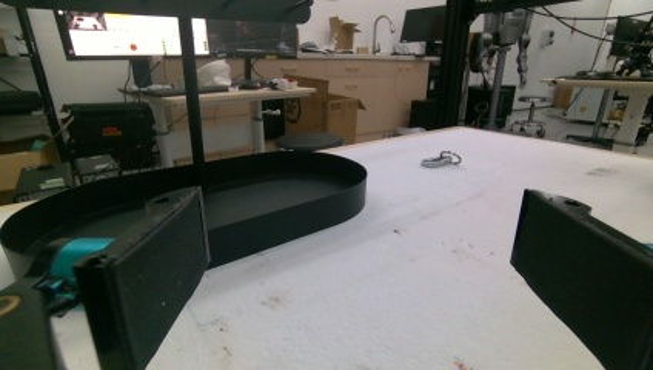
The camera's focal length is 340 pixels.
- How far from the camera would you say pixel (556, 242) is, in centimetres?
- Roughly 7.8 cm.
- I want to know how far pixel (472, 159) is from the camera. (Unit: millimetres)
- Roughly 501 mm.
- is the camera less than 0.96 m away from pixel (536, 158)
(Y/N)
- Y.
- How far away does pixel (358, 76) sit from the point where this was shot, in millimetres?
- Roughly 3035 mm.
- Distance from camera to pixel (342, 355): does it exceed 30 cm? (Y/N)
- N.
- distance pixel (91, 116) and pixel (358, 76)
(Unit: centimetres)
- Roughly 209.0 cm.
